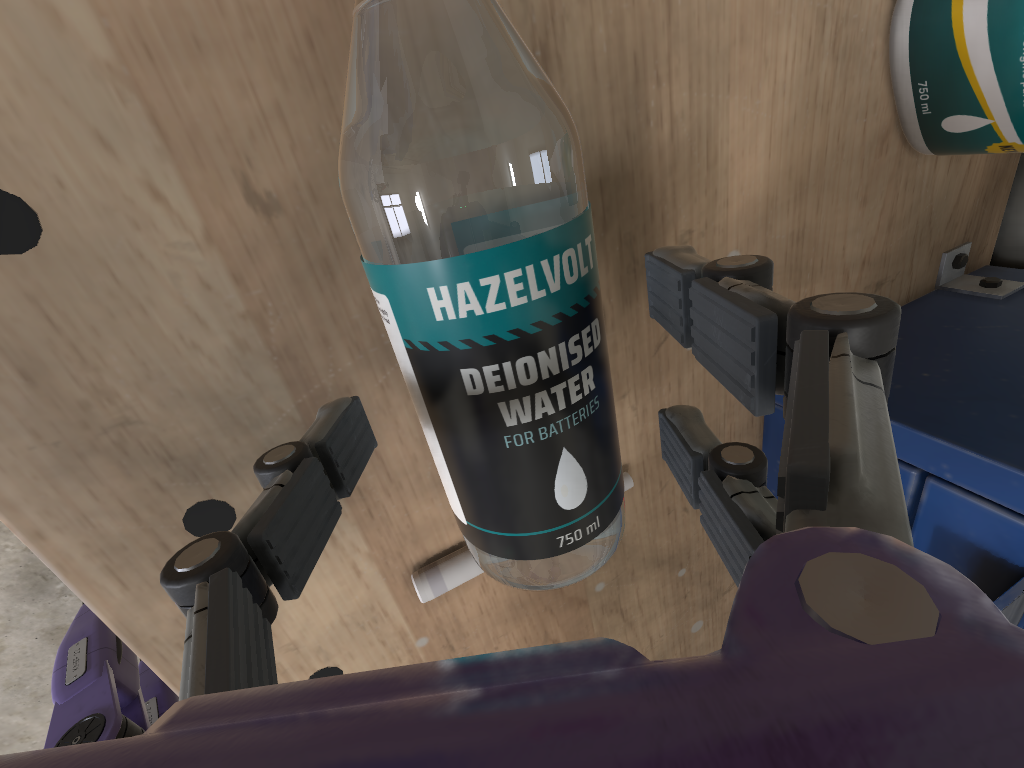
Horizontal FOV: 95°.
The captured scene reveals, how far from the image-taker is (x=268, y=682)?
0.082 meters

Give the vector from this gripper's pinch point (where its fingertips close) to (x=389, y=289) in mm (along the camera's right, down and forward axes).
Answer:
(-34, -36, -11)

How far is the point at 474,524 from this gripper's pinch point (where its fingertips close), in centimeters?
5.8

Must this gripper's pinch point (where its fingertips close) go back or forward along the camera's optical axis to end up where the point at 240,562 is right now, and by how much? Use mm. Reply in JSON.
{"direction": "back", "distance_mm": 50}

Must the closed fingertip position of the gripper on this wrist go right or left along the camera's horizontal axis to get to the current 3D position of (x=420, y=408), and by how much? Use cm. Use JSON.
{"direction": "left", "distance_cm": 3.1}

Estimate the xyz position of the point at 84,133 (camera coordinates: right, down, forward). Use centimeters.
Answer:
(-12.5, -7.3, 13.6)

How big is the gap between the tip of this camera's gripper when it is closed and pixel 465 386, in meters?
0.016

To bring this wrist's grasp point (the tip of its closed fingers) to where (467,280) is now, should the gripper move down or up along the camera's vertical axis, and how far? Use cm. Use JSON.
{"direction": "up", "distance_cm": 3.6}

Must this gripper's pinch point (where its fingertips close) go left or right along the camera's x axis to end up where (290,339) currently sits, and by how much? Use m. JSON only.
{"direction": "left", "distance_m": 0.084}

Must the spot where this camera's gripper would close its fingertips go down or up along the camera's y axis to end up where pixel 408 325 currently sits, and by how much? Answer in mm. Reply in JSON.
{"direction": "up", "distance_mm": 26}

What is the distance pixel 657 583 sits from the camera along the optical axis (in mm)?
347

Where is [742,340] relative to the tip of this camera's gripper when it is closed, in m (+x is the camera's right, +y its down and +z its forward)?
(0.044, -0.016, -0.061)

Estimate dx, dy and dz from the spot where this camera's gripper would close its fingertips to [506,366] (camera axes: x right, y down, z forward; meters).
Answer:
(0.000, -0.014, -0.009)

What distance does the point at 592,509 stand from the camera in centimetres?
17.4

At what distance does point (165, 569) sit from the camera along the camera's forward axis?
94 mm

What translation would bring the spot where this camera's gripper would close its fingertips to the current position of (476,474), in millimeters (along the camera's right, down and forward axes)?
(-11, 23, 15)

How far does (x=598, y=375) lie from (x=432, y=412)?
57 mm

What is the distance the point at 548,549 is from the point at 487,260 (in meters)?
0.110

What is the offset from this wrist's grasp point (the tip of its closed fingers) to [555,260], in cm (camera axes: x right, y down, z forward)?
(1.4, -4.3, -1.7)

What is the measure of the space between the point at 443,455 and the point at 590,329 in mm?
68
